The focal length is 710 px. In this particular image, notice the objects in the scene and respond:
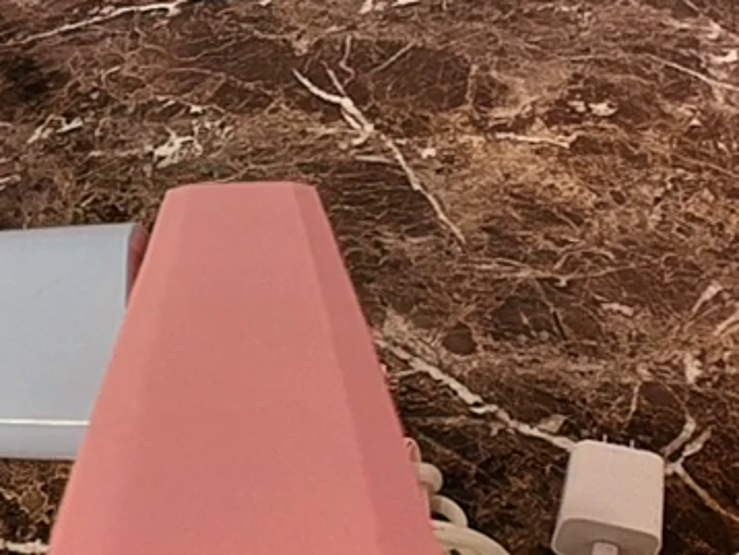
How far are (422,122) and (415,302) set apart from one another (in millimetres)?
118

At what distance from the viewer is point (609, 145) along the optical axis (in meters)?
0.384

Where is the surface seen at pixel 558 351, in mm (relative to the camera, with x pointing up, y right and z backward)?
(-34, 90, -327)

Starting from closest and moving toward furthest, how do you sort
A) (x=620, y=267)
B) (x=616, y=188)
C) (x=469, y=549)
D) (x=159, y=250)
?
(x=159, y=250) < (x=469, y=549) < (x=620, y=267) < (x=616, y=188)

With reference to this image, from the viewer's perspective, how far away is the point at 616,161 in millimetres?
378

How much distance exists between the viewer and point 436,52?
438 millimetres

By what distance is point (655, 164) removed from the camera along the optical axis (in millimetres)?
374

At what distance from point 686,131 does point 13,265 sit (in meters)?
0.378

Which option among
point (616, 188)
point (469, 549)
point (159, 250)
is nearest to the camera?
point (159, 250)

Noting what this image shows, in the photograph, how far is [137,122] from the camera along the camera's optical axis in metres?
0.445

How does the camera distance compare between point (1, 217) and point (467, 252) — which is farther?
point (1, 217)

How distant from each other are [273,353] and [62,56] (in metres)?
0.516

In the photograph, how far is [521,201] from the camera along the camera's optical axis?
372mm

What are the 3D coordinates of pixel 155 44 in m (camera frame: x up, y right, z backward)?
(0.175, -0.152, -0.487)

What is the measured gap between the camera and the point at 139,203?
408 mm

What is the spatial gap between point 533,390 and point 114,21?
1.385 feet

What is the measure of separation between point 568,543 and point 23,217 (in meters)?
0.372

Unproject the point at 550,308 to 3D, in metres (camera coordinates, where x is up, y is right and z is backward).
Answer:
(-0.014, 0.088, -0.339)

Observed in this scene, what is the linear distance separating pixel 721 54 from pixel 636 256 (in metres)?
0.176

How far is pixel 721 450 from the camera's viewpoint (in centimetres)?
29.2

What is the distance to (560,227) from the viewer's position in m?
0.361

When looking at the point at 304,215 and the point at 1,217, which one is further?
the point at 1,217
